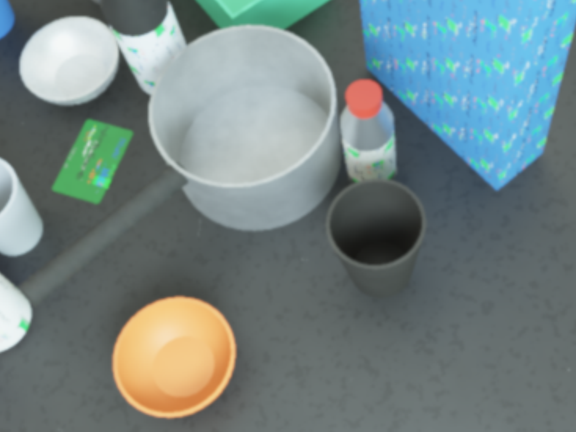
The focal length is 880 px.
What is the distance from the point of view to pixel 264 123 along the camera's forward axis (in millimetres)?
897

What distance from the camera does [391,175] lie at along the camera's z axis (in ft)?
2.746

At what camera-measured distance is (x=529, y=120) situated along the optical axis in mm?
753

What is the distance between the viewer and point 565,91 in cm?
86.9

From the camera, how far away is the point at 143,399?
772 millimetres

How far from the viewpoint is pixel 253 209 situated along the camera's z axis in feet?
2.651
